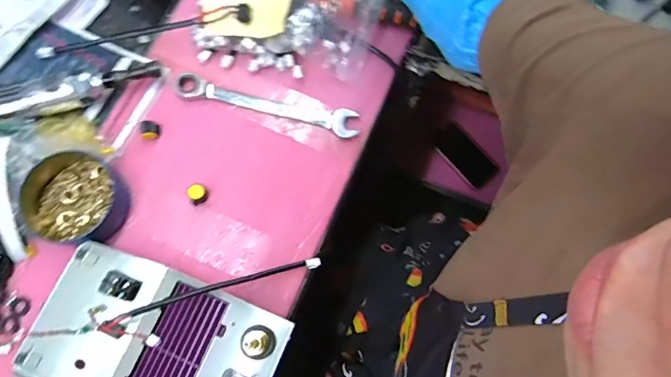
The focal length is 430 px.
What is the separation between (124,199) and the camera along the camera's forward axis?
1.544 feet

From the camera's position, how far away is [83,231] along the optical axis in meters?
0.459

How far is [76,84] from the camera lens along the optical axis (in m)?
0.471

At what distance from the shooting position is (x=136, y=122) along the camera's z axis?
490mm

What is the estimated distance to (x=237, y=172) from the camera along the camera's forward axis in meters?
0.487

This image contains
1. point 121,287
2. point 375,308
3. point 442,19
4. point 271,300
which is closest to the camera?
point 442,19

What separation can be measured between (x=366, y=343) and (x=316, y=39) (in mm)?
397

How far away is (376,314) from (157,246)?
1.007 feet

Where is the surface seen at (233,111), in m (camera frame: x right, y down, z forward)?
(-0.118, -0.089, 0.502)

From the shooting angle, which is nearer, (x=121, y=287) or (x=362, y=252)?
(x=121, y=287)

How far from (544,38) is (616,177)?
11.0cm

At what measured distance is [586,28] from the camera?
27.0 cm

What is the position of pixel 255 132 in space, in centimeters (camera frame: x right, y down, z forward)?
(-9.2, -6.5, 49.7)

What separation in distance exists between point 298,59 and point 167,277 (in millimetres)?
283

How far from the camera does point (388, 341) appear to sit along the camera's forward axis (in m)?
0.550

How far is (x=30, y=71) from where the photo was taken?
525 mm

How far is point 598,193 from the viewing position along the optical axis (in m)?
0.238

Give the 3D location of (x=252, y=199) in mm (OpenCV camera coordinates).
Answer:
(-93, 13, 481)

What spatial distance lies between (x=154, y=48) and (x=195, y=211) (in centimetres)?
21.7

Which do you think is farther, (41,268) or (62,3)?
(62,3)

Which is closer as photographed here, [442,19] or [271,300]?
[442,19]

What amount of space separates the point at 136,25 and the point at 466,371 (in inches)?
20.76

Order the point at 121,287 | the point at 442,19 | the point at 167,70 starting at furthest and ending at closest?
the point at 167,70
the point at 121,287
the point at 442,19
